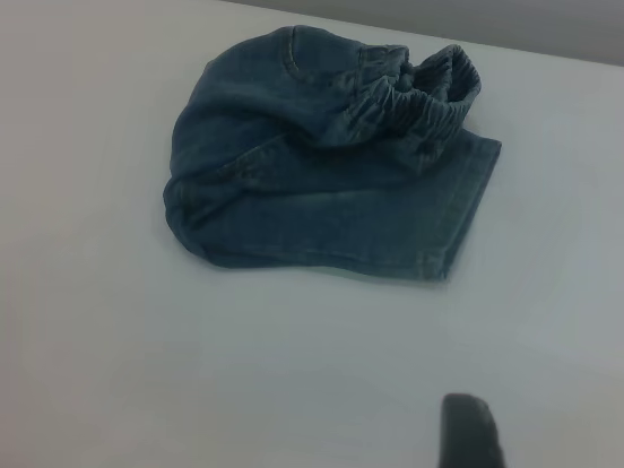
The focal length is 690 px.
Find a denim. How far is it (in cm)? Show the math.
Pixel: (322, 152)
Edges: (173, 135), (490, 175)
Apparent size = √((490 − 173)² + (175 − 135)²) = 320 px
True size ≈ 28.3 cm
Distance = focal length × true size ÷ apparent size = 690 × 28.3 ÷ 320 = 61.0 cm
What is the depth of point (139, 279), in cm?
54.8
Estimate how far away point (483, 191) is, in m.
0.610
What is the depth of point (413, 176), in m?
0.602
